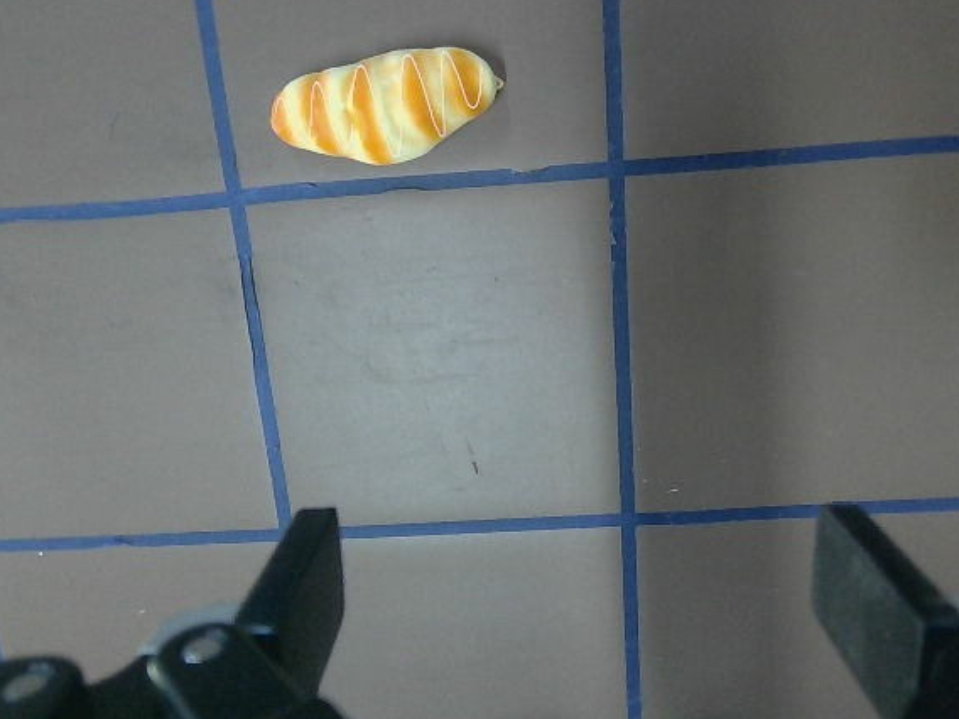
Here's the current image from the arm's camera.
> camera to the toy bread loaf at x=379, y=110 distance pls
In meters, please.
0.443 meters.
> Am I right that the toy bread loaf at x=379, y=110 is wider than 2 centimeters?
Yes
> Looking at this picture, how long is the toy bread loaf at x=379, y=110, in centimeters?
Approximately 13.2 centimeters.
